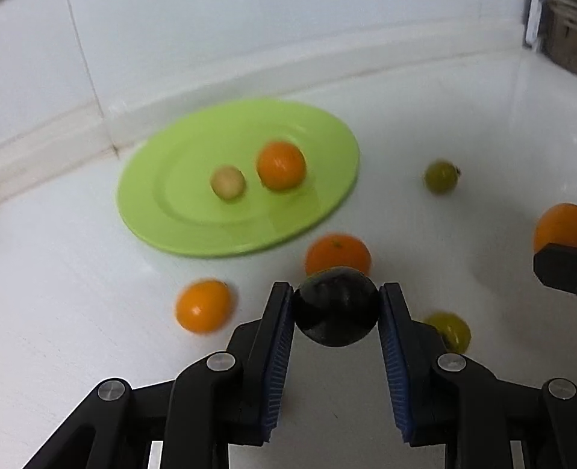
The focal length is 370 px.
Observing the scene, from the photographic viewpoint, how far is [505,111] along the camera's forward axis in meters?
0.369

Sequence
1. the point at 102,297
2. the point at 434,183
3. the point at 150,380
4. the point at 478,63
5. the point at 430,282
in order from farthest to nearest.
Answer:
the point at 478,63, the point at 434,183, the point at 102,297, the point at 430,282, the point at 150,380

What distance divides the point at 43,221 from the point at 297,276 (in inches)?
10.91

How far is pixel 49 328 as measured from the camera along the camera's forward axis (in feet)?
0.780

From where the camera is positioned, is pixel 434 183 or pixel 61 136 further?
pixel 61 136

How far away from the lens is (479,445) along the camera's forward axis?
5.2cm

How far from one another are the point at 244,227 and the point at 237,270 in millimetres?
34

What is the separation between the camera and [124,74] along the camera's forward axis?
0.359 meters

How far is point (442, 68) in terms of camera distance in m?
0.464

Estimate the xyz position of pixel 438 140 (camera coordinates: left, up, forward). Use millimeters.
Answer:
(-149, 93, 338)

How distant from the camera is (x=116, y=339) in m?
0.228

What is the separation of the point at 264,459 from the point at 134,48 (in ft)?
1.292

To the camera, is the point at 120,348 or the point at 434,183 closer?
the point at 120,348

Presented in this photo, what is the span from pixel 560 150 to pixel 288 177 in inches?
11.45

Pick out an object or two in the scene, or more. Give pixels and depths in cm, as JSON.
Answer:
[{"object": "persimmon", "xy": [338, 252], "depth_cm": 21.8}, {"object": "countertop", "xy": [550, 127], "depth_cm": 33.9}, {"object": "longan", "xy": [227, 182], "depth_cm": 29.1}, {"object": "tangerine", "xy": [280, 166], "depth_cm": 28.2}, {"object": "plate", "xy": [328, 139], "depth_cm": 33.2}, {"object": "mandarin", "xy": [204, 306], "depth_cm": 21.1}]

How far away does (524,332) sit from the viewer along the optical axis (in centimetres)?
19.2

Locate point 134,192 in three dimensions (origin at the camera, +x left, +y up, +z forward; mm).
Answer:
(138, 34, 308)

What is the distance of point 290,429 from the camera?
18.0 cm
